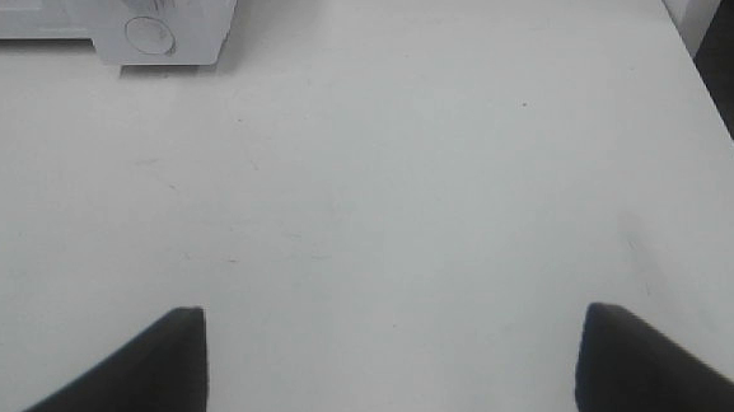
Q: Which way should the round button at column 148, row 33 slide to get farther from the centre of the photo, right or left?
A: left
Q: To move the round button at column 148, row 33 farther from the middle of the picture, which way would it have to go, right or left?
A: left
